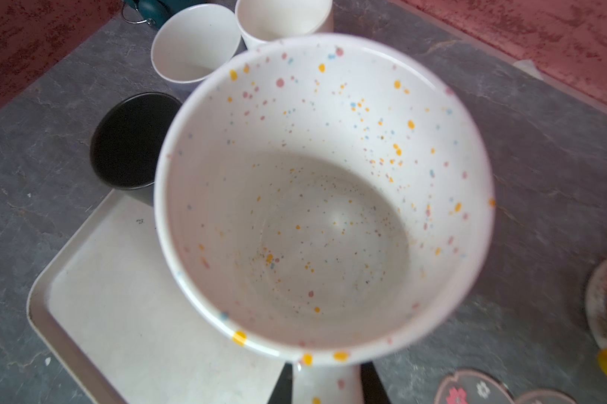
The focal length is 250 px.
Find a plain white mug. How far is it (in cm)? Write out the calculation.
Location: (272, 18)
Edges: (238, 22), (333, 22)
Span in pixels = 333 - 238 = 95 px
True span ≈ 8.2 cm
Distance from the camera = focal length * true span / span in pixels = 250 * 8.2 / 95 = 21.6 cm
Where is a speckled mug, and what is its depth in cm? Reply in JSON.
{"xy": [346, 124], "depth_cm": 10.3}
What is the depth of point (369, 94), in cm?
9.0
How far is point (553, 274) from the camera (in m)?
0.227
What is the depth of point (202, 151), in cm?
7.9
